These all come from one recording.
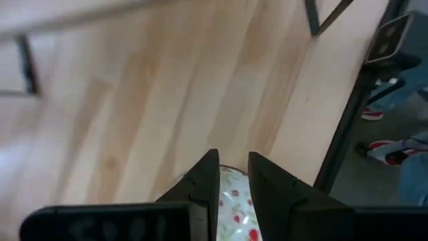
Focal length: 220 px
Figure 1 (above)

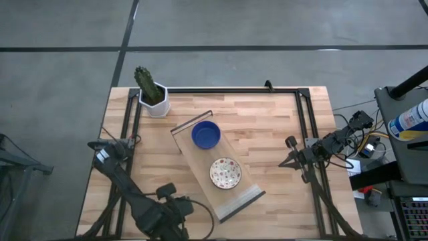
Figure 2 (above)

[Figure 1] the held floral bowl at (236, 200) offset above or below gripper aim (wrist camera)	down by 4.9 in
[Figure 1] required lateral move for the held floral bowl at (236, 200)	right
